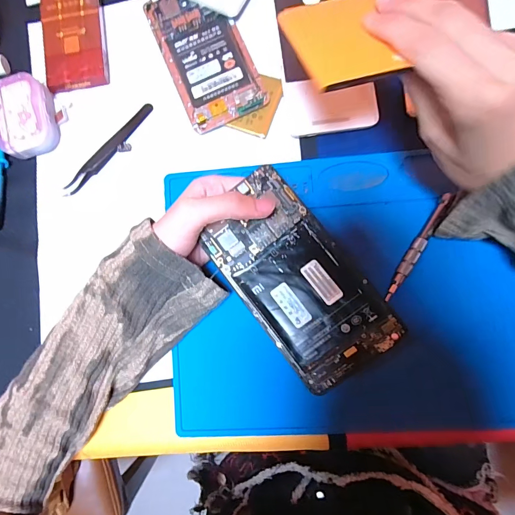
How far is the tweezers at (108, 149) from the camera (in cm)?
31.4
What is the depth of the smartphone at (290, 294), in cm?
23.5
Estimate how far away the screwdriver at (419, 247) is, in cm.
28.2
